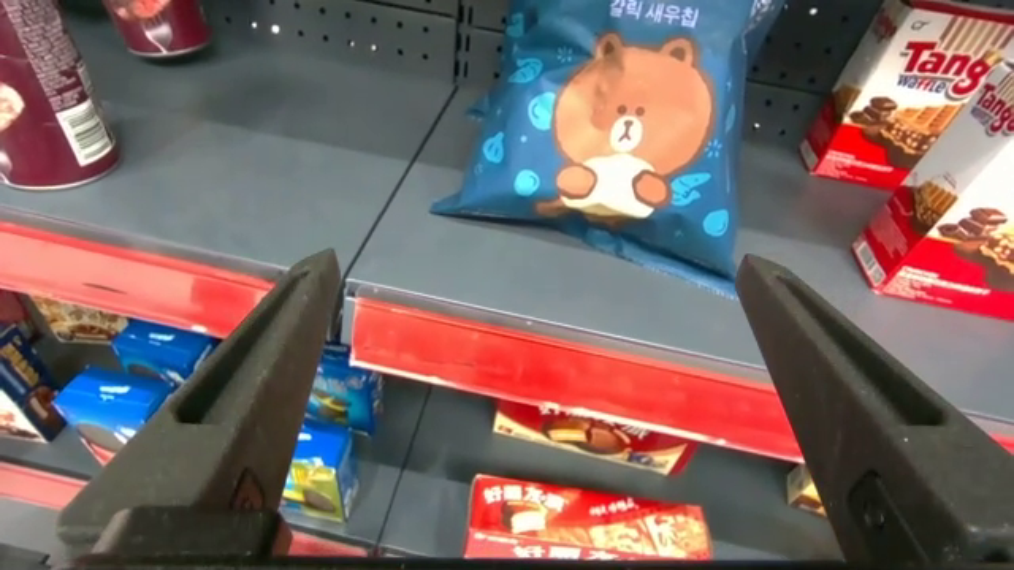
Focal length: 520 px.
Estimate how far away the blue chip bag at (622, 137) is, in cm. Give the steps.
Actual size ≈ 14.8 cm
Opposite edges: (484, 126), (737, 147)
Apparent size = √((737 - 484)² + (147 - 126)²) = 254 px
Depth = focal length · actual size / apparent size = 520 · 14.8 / 254 = 30.3 cm
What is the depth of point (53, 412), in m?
0.64
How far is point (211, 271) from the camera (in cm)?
29.8
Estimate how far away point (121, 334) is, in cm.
58.4
